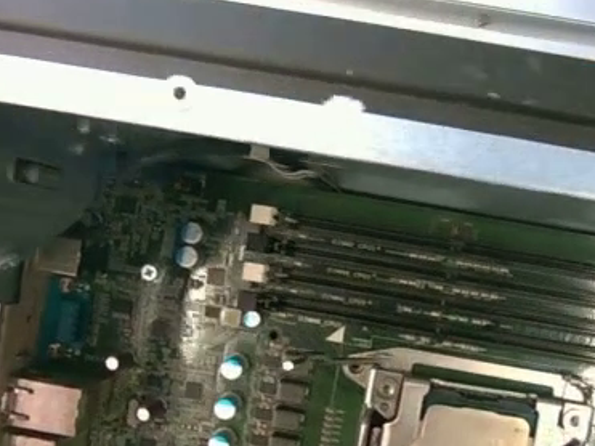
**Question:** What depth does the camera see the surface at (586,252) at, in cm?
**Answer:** 22.6 centimeters

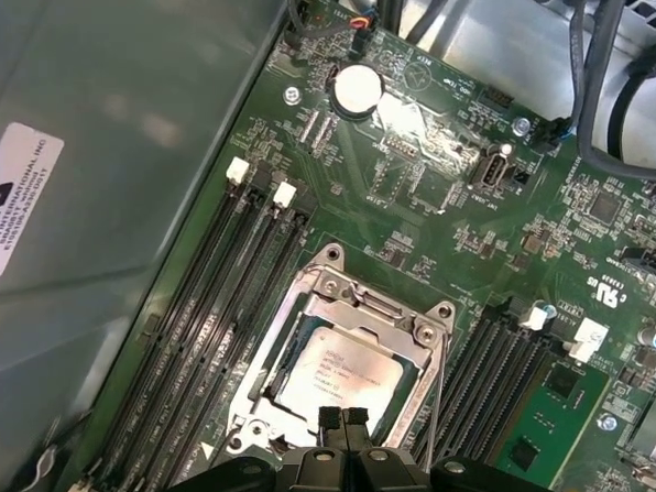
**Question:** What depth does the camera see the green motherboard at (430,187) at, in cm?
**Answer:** 19.3 centimeters

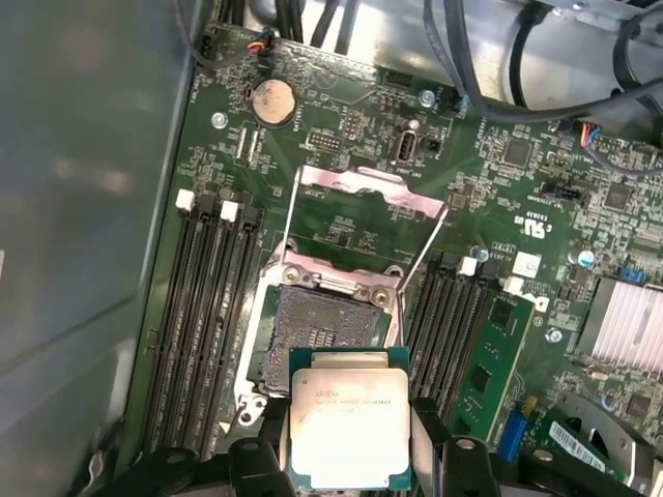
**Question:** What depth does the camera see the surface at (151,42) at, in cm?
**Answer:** 15.2 centimeters

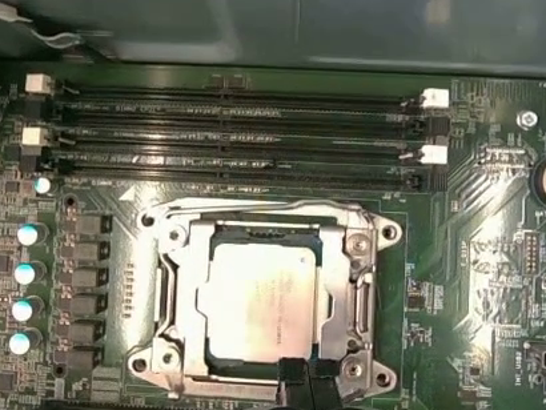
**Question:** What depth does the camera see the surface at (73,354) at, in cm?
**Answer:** 20.2 centimeters

